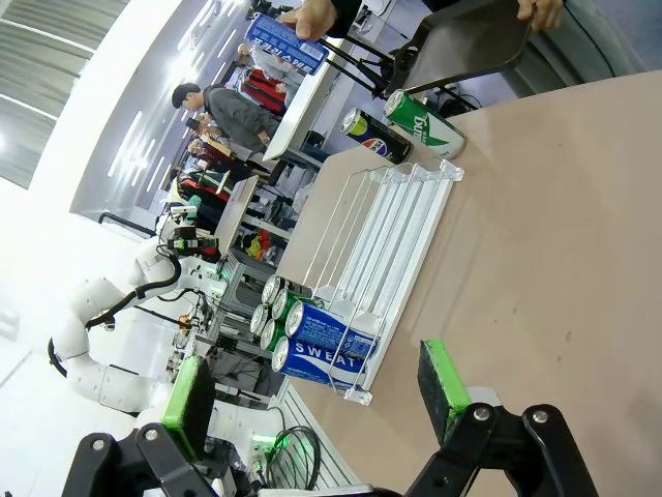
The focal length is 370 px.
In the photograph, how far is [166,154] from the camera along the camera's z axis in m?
5.798

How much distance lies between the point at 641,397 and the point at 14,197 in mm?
4456

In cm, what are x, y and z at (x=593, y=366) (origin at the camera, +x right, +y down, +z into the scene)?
(23.0, 9.6, 26.5)

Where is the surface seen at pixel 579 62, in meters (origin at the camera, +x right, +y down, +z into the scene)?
(0.603, -0.471, 0.684)

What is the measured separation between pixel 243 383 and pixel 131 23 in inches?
151.16

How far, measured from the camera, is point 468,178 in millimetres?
524

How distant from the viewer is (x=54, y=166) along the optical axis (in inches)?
118.33

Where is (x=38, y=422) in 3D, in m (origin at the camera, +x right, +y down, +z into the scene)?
(-2.634, 1.494, 2.403)

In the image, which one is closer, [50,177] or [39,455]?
[39,455]

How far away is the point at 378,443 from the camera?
472mm

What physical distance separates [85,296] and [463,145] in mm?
1006

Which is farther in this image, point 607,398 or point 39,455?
point 39,455

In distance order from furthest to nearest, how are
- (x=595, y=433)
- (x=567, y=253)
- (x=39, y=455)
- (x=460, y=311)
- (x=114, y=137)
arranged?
(x=114, y=137)
(x=39, y=455)
(x=460, y=311)
(x=567, y=253)
(x=595, y=433)

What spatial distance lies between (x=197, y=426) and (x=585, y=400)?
1.024ft

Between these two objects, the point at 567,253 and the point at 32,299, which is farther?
the point at 32,299

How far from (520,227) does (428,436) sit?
26.9 cm

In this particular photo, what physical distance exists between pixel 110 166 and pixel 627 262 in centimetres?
470.7

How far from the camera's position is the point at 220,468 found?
1110 mm

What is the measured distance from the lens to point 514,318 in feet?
1.201

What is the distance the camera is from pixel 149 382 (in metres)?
0.929

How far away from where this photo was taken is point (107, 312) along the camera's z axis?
0.953 m

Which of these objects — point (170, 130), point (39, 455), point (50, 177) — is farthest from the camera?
point (170, 130)

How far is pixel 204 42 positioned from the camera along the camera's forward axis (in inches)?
178.90
